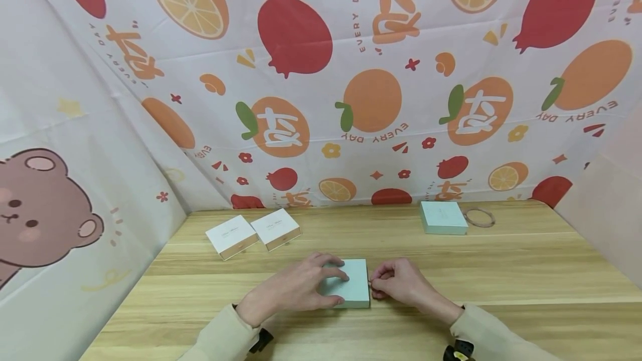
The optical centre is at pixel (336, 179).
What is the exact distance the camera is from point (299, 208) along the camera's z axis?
68.2 cm

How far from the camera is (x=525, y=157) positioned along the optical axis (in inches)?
22.55

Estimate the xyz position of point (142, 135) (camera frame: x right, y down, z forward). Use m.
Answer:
(-0.402, -0.102, 0.491)

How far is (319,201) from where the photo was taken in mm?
670

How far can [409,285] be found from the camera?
38.4 centimetres

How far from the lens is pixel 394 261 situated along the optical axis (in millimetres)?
437

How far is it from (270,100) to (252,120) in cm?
6.0

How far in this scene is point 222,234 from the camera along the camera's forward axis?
1.815 ft

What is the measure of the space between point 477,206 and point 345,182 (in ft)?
1.195

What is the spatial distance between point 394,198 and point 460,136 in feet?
0.791

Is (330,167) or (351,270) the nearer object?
(351,270)

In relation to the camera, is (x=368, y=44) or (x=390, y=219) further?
(x=390, y=219)

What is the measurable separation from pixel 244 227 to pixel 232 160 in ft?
0.585

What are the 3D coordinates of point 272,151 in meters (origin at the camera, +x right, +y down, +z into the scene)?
(-0.143, -0.071, 0.533)

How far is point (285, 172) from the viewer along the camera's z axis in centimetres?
57.7

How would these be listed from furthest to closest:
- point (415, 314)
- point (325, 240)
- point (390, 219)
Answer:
1. point (390, 219)
2. point (325, 240)
3. point (415, 314)

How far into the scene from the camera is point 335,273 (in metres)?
0.419

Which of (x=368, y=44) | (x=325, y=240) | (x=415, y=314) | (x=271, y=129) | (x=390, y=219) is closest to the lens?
(x=368, y=44)

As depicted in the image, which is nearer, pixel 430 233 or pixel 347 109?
pixel 347 109

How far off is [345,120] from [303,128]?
0.091m

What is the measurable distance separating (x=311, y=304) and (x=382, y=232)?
275 mm

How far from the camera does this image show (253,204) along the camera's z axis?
2.201 ft

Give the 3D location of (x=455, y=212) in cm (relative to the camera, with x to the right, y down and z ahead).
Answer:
(30.3, 9.2, 59.7)
